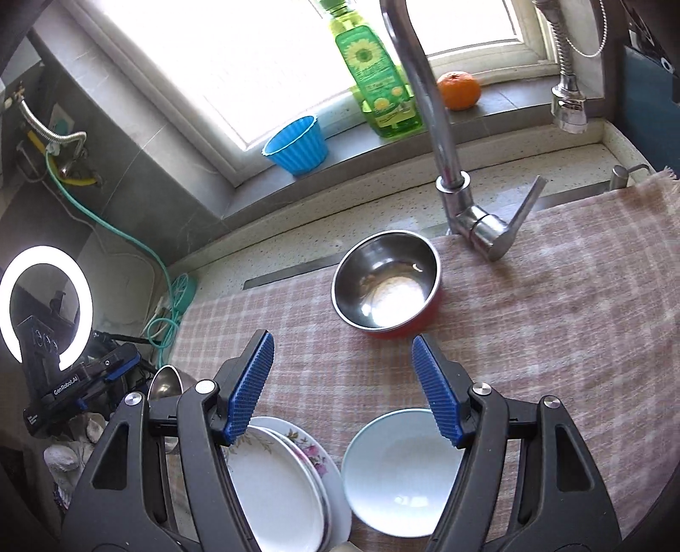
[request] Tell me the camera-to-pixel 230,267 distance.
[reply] 560 millimeters
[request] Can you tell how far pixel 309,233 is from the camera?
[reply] 479 millimeters
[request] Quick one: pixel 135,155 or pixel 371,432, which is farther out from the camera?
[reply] pixel 135,155
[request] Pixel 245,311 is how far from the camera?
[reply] 405 millimeters
